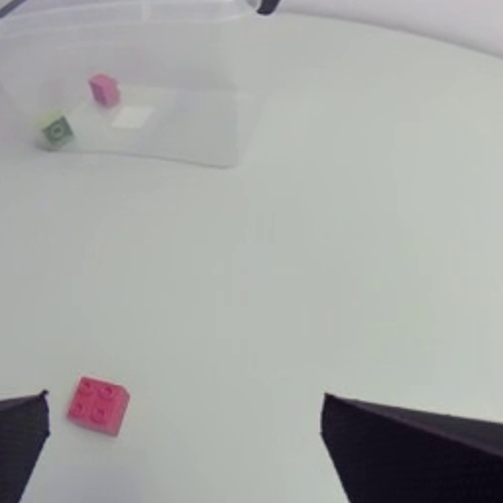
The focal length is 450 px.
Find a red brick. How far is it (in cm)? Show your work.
Location: (101, 407)
Edges: (90, 429), (105, 382)
Size in pixels = sqrt((105 - 90)^2 + (429 - 382)^2) = 49 px
Real size ≈ 3.3 cm
Depth = focal length * real size / size in pixels = 450 * 3.3 / 49 = 30.3 cm
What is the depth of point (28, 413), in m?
0.092
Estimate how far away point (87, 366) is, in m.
0.320
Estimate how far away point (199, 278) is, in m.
0.347
